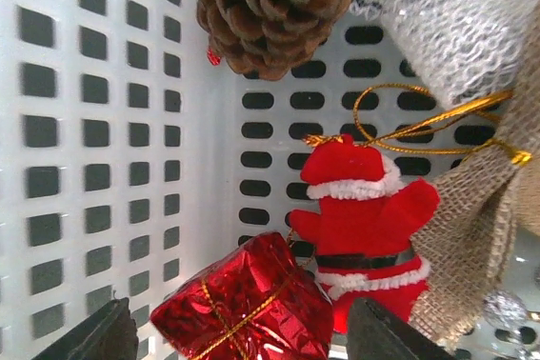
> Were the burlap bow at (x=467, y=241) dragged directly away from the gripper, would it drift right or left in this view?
Right.
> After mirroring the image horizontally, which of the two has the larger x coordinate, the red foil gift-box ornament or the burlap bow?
The red foil gift-box ornament.
